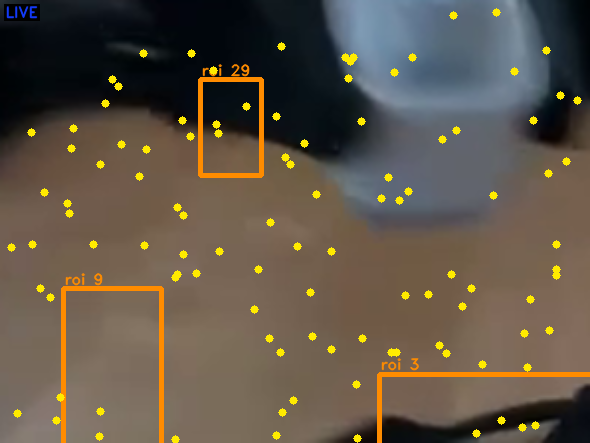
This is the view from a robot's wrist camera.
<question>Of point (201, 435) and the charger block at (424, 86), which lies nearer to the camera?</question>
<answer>charger block at (424, 86)</answer>
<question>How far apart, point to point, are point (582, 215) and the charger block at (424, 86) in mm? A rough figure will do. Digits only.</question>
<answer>375</answer>
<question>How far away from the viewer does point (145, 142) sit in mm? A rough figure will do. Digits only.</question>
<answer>742</answer>
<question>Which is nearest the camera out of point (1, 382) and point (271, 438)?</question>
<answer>point (271, 438)</answer>
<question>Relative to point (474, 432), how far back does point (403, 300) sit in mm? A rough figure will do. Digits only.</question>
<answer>110</answer>
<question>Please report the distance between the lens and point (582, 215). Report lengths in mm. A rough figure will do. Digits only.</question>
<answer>551</answer>
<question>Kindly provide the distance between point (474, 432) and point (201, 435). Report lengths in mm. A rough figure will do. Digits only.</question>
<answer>114</answer>
